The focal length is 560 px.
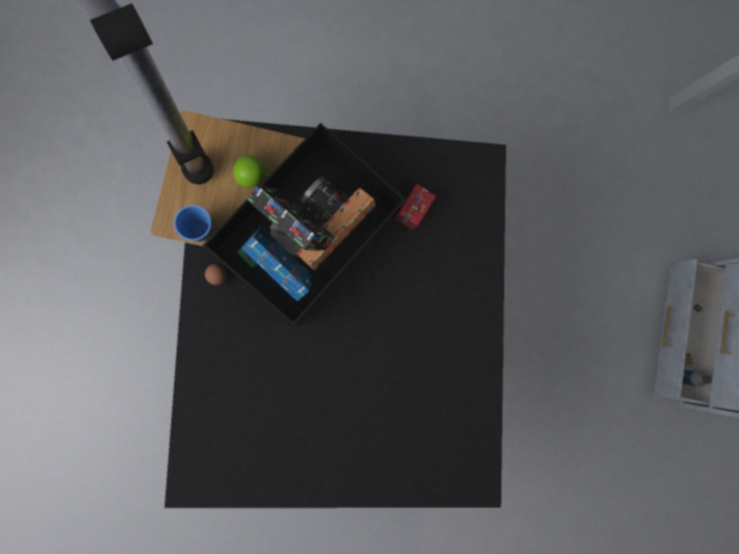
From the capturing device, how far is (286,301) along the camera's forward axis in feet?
4.319

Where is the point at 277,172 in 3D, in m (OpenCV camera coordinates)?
(-0.206, -0.234, 1.241)

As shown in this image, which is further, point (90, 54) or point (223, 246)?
point (90, 54)

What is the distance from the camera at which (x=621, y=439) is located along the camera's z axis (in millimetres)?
2087

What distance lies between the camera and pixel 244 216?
1.293 meters

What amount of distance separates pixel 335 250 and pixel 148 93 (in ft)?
1.918

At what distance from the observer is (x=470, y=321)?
1.378 metres

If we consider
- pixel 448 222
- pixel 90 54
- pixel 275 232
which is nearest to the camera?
pixel 275 232

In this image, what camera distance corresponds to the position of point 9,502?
1775mm

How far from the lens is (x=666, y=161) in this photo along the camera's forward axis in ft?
7.331

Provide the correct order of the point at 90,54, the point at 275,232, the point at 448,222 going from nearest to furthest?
the point at 275,232 < the point at 448,222 < the point at 90,54

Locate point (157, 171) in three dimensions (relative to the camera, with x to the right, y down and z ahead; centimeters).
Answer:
(-74.3, -37.1, 194.6)

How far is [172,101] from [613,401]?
73.72 inches

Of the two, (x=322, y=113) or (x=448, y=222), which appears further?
(x=322, y=113)

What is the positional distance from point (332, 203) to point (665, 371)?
1.526 meters

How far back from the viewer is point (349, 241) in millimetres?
1353

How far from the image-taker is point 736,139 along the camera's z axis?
2291mm

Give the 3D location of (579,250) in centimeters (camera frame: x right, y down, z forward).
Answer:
(81.1, -10.2, 214.1)

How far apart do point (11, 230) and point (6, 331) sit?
1.111ft

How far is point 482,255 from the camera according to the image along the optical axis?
140.0 cm

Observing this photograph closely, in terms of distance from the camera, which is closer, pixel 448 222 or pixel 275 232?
pixel 275 232

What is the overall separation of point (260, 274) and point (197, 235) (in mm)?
173

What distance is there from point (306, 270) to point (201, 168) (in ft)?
1.082
